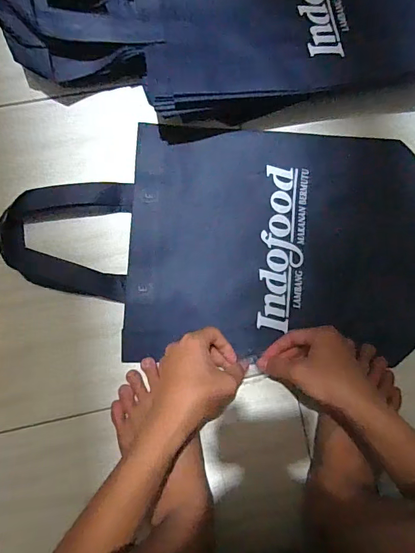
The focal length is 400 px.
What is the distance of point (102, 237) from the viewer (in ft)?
1.73

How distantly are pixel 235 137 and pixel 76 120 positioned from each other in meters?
0.21

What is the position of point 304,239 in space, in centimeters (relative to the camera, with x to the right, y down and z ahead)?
(12.7, -4.8, 51.4)

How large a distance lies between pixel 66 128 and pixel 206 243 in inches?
9.17

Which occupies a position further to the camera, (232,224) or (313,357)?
(232,224)

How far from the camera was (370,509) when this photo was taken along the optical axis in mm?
410

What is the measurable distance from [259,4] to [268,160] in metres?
0.19

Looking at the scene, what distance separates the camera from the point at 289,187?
517 millimetres

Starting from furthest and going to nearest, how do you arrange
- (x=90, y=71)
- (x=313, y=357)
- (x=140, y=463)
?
1. (x=90, y=71)
2. (x=313, y=357)
3. (x=140, y=463)

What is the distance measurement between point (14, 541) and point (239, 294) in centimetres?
40.3

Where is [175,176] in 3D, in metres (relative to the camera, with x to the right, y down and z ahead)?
(-0.040, -0.128, 0.511)

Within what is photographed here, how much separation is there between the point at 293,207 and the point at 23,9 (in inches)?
14.86

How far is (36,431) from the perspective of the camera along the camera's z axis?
514mm

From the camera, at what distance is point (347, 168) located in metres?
0.51

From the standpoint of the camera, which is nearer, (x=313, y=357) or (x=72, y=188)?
(x=313, y=357)

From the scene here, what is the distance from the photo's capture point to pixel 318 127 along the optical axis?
0.50 meters

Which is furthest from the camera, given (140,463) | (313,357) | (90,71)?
(90,71)

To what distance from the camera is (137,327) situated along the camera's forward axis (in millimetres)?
502

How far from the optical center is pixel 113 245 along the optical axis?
1.709 ft

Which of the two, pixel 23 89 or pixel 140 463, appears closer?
pixel 140 463

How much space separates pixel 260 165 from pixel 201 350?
0.25 meters

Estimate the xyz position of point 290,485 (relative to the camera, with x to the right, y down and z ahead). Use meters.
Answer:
(0.104, 0.260, 0.507)

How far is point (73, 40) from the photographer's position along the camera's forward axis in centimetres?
45.1
